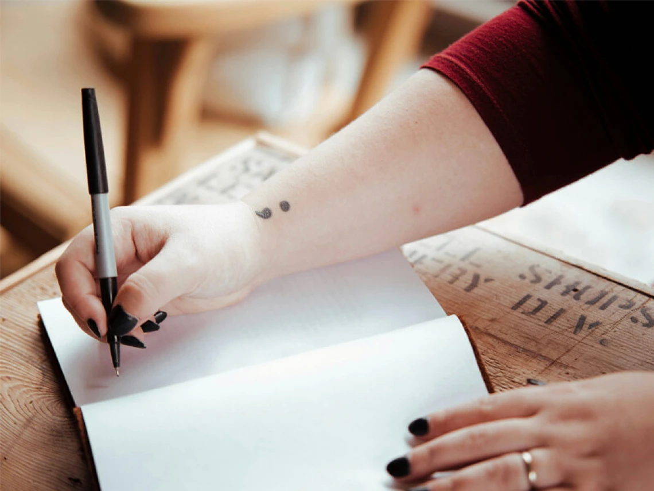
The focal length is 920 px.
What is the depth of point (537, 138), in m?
0.447
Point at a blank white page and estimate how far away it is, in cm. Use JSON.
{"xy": [248, 328], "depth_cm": 42.4}
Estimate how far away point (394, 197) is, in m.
0.455
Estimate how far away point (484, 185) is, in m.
0.457
